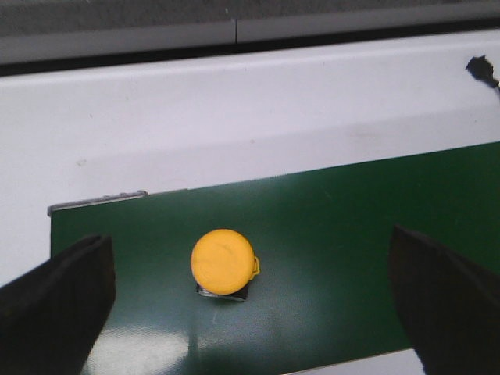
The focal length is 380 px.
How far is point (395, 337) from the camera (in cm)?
28.4
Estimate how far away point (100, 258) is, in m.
0.09
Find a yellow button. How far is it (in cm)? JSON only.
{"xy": [224, 262], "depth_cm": 23.5}
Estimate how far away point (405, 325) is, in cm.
9.3
